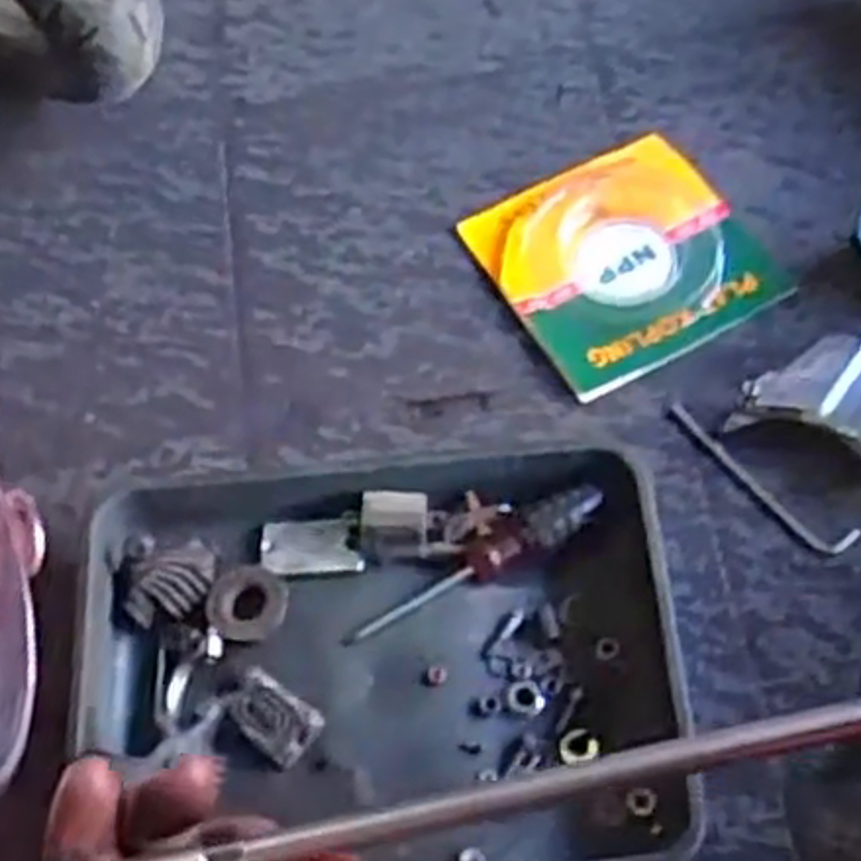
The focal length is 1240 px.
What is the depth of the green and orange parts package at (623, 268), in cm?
90.6
